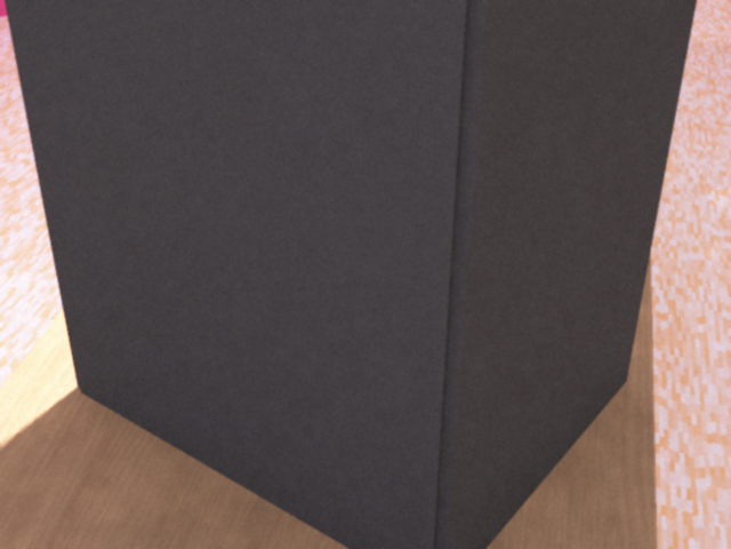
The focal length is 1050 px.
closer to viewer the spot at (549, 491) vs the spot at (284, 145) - the spot at (284, 145)
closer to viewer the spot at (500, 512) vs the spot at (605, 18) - the spot at (605, 18)
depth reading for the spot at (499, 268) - 58 cm
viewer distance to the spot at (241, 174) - 62 cm
